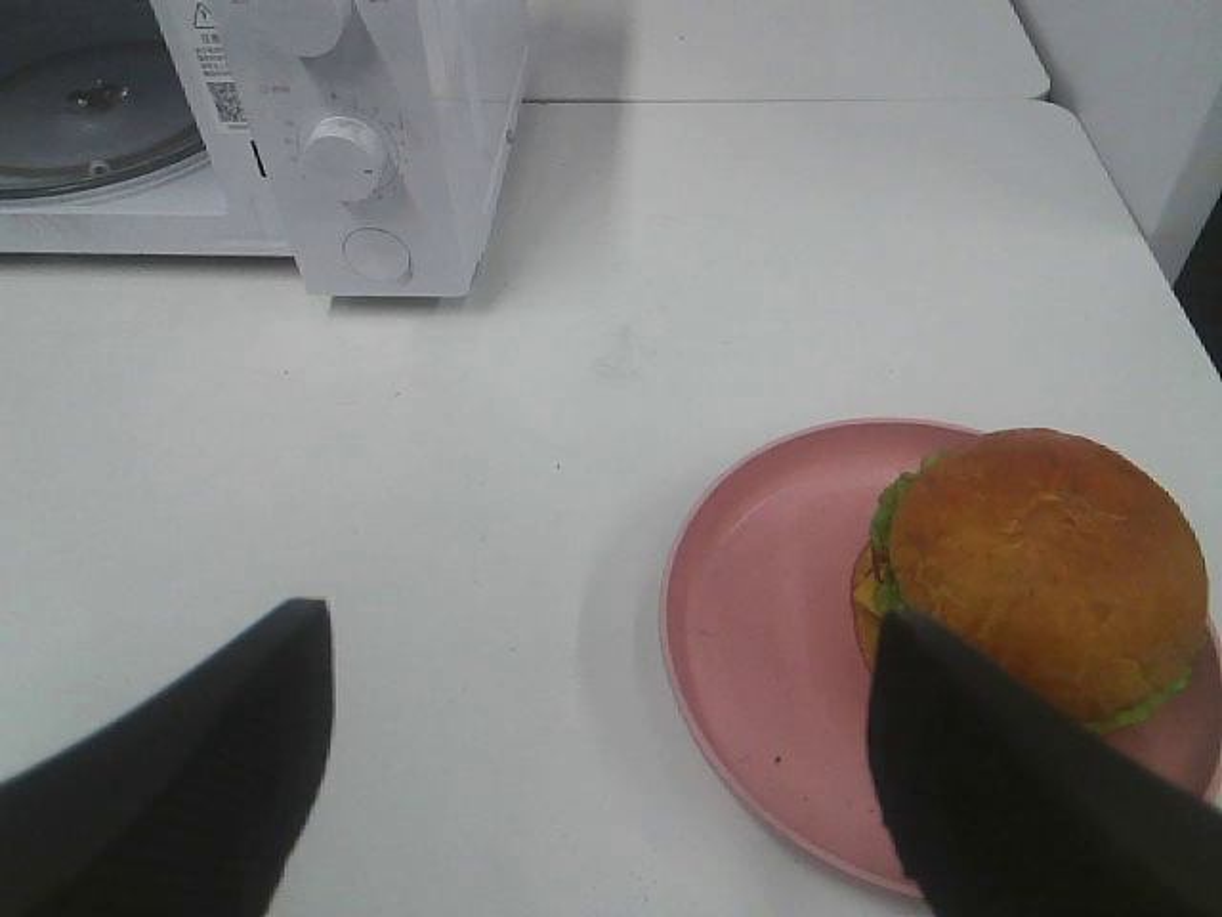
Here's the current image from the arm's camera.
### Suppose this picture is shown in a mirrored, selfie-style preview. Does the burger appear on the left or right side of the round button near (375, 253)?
left

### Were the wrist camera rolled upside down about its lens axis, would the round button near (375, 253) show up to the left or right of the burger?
right

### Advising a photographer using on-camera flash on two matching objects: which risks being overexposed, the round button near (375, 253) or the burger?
the burger

